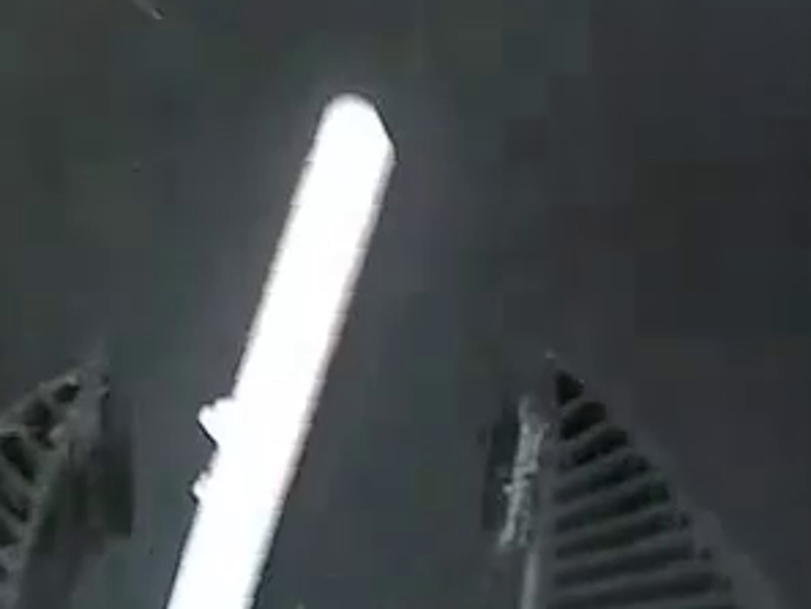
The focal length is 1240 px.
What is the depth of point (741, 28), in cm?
23.8
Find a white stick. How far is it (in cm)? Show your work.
Pixel: (339, 192)
Edges: (211, 469), (286, 494)
Apparent span = sqrt((286 - 211)**2 + (494 - 469)**2) = 79 px
True span ~ 1.5 cm
Depth = focal length * true span / apparent span = 1240 * 1.5 / 79 = 23.5 cm
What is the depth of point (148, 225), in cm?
24.3
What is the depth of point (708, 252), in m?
0.23
